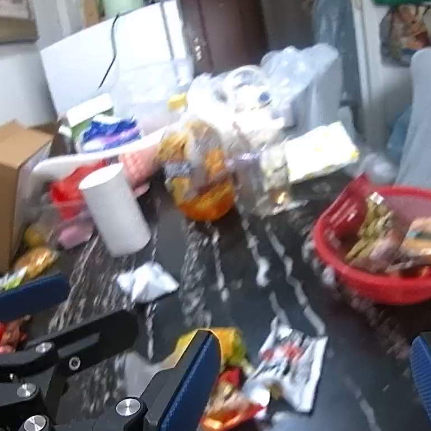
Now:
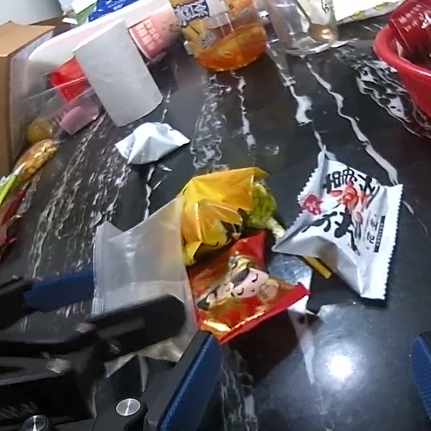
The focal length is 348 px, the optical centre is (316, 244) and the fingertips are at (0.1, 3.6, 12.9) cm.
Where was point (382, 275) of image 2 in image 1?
[309, 397]
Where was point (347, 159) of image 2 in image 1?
[291, 319]
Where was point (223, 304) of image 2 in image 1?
[216, 413]
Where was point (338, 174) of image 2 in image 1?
[284, 336]
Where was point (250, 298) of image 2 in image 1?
[232, 409]
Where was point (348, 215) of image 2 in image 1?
[290, 362]
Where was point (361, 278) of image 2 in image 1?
[297, 399]
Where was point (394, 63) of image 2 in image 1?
[324, 252]
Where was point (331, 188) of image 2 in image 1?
[280, 345]
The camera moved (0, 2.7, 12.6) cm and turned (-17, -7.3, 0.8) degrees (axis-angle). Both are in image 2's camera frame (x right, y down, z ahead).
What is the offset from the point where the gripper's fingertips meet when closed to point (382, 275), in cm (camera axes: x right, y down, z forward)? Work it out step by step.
Same point in image 1: (309, 397)
Lens distortion: large, but it has little effect on this depth
With the camera's turn undone = (309, 397) rotated by (17, 7.3, -0.8) degrees = (354, 285)
Disparity in x = 354 - 382 = -28 px
Pixels from centre = 354 - 316 = 38 px
Depth = (focal length * move right - pixels from centre * move ahead) / disparity = (348 * 0 - 38 * 12.6) / (-28) = (0 - 478.8) / (-28) = -478.8 / (-28) = 17.1 cm
Right of the camera = (x - centre x) * depth / focal length = (382 - 316) * 17.1 / 348 = 3.2 cm
Down from the camera = (y - centre y) * depth / focal length = (275 - 244) * 17.1 / 348 = 1.5 cm
From the fingertips = (right, down, depth) - fingertips = (3.2, 1.5, 17.1) - (0.1, 3.6, 12.9) = (3.1, -2.1, 4.2) cm
Would closing now pinch that exact spot? no
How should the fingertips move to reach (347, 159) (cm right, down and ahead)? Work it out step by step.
Same point in image 1: (291, 319)
Lens distortion: small
With the camera's turn undone = (291, 319) rotated by (17, 7.3, -0.8) degrees = (336, 214)
Disparity in y = 214 - 159 = 55 px
Pixels from centre = 214 - 244 = -30 px
Depth = (focal length * move down - pixels from centre * move ahead) / disparity = (348 * 2.7 - (-30) * 12.6) / 55 = (939.6 - (-378)) / 55 = 1317.6 / 55 = 24.0 cm
Right of the camera: about 2.2 cm
Down from the camera: about -6.0 cm
From the fingertips = (right, down, depth) - fingertips = (2.2, -6.0, 24.0) - (0.1, 3.6, 12.9) = (2.1, -9.6, 11.1) cm
Would closing now pinch that exact spot? no
